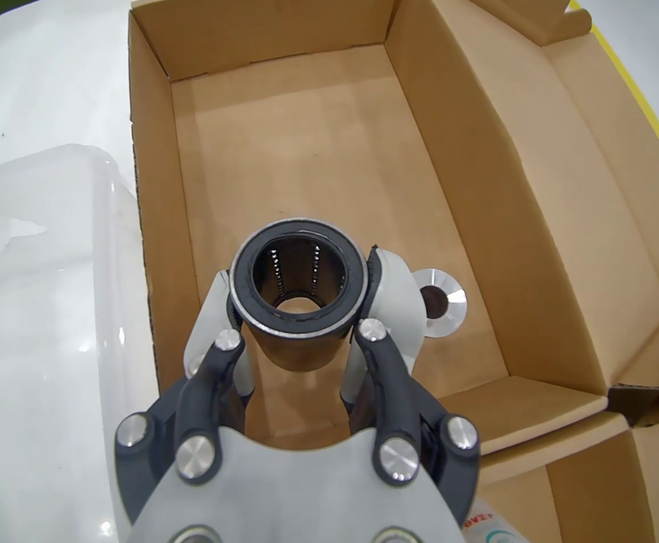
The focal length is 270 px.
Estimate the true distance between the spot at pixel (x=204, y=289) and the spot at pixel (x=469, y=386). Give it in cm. approx 20.0 centimetres
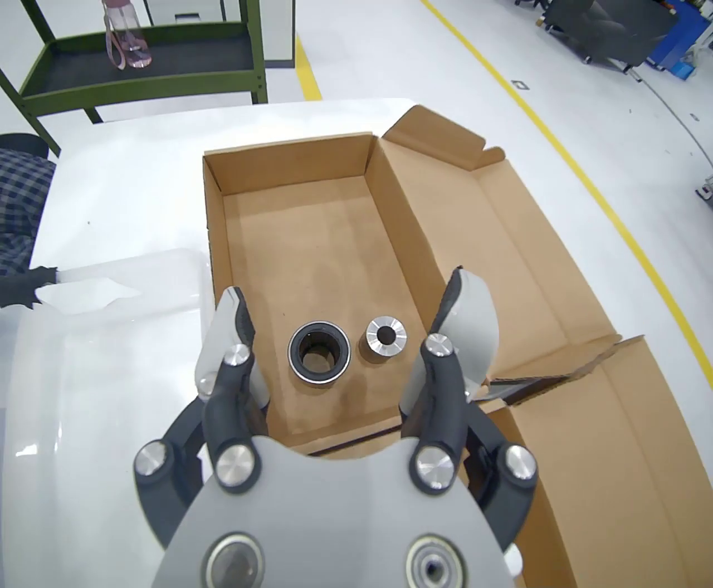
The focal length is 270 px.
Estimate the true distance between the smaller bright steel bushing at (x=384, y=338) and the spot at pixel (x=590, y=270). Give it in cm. approx 139.8 centimetres
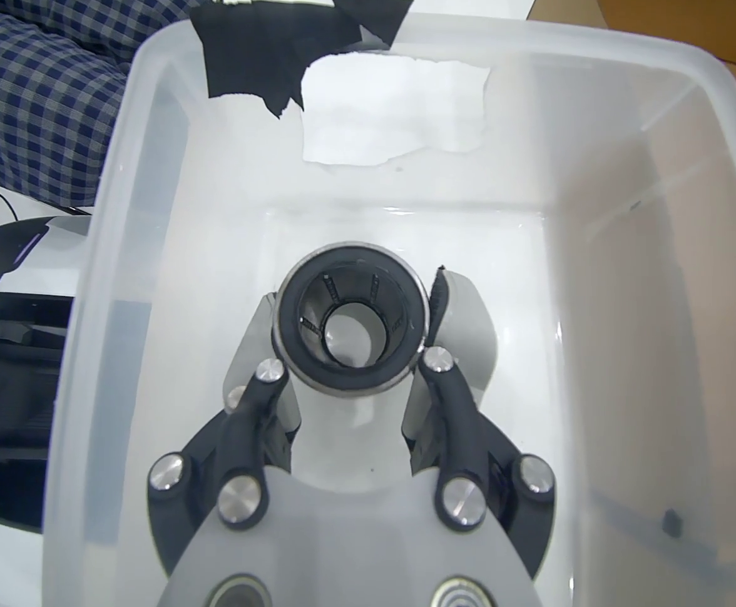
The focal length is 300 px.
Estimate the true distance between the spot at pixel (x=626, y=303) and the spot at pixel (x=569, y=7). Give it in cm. approx 17.5 centimetres
